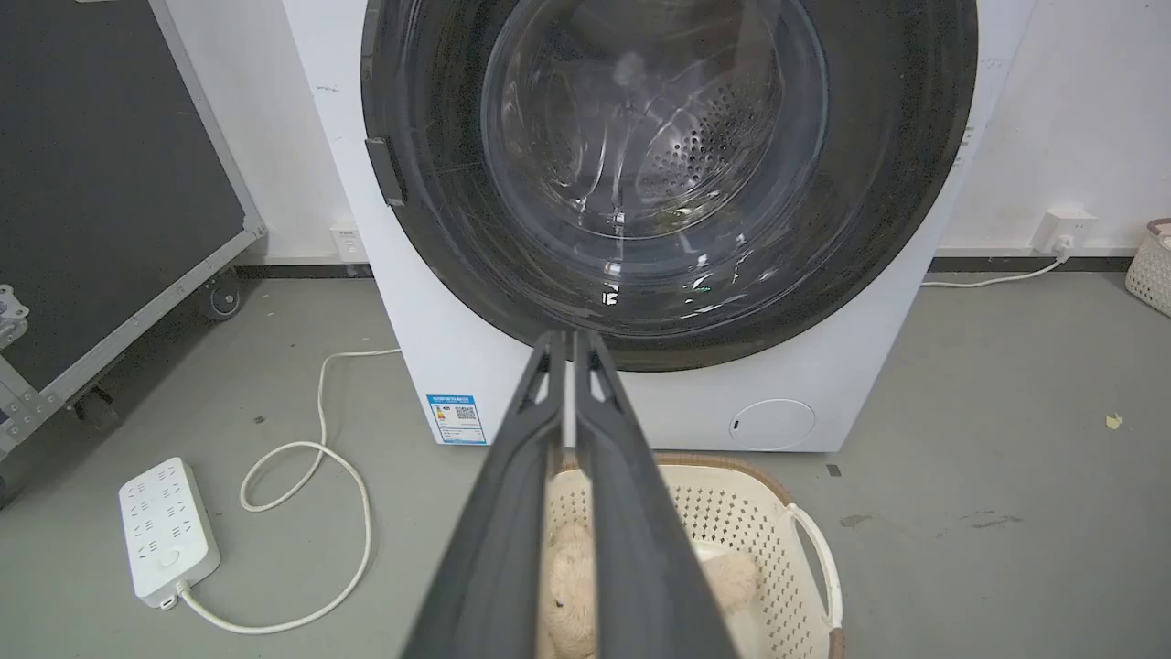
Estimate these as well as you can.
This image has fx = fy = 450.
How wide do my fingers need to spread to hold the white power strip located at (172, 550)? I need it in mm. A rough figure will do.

108 millimetres

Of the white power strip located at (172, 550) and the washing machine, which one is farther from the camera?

the white power strip

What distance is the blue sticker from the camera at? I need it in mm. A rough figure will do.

634 millimetres

